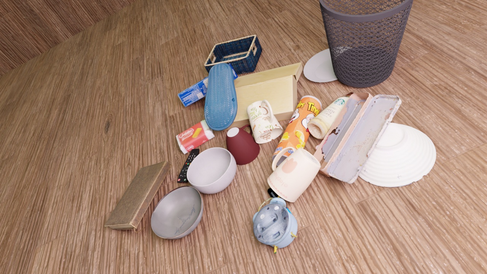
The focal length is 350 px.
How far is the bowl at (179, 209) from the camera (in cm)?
88.3
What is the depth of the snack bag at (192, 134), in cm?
110.8
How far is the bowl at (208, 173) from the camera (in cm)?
93.5
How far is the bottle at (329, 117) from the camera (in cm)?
90.0
